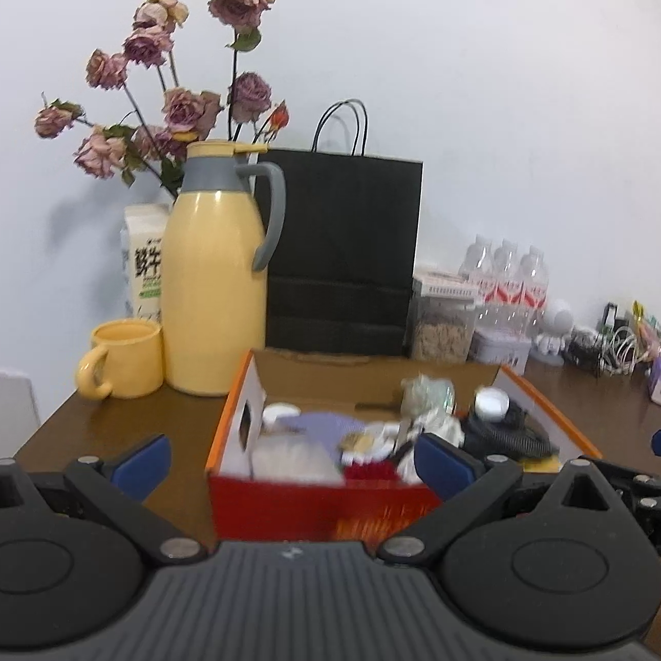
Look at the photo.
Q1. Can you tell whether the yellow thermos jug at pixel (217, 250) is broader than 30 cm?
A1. no

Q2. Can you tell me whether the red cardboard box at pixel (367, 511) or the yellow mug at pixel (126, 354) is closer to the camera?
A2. the red cardboard box

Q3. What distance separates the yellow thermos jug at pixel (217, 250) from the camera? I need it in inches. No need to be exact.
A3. approx. 17 in

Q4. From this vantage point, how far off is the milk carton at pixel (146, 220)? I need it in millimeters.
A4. approx. 506 mm

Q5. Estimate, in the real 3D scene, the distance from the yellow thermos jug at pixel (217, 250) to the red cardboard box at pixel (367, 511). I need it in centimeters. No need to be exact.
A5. approx. 32 cm

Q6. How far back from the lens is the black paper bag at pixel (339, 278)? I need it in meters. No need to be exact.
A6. approx. 0.58 m

